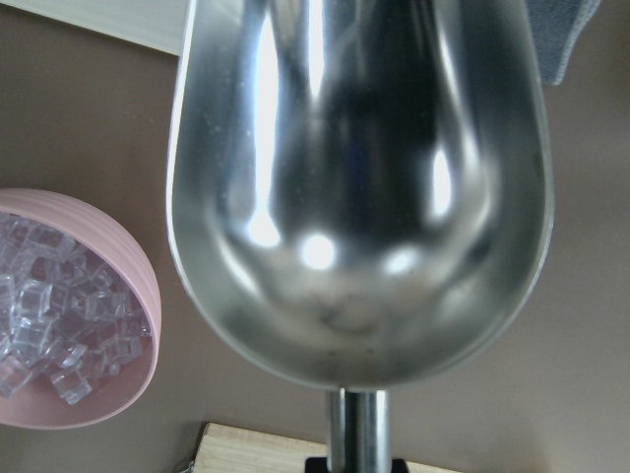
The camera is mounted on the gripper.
As seen in the photo, which lies farther from the camera: point (367, 437) or point (28, 105)?
Answer:
point (28, 105)
Between point (449, 347) and point (142, 57), which is nearer the lens?
Answer:
point (449, 347)
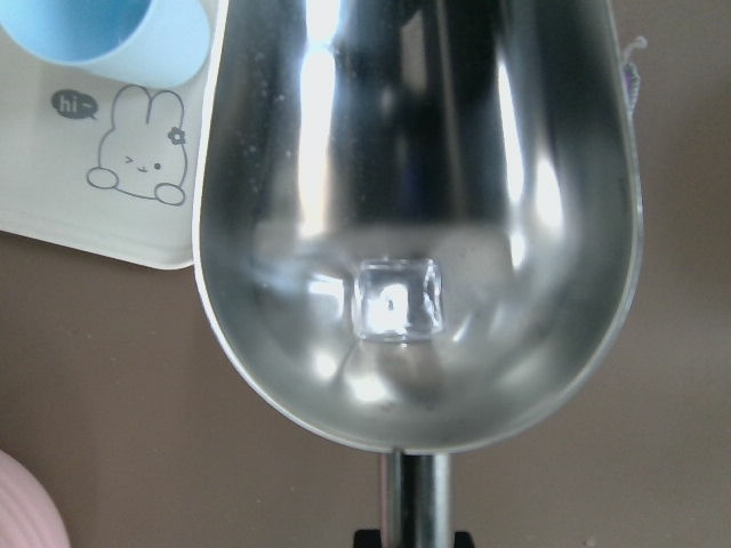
As seen in the photo, which lies farther from the camera: point (216, 456) or point (604, 186)?
Answer:
point (216, 456)
Between point (219, 477) and point (173, 54), which is nearer the lens?
Answer:
point (173, 54)
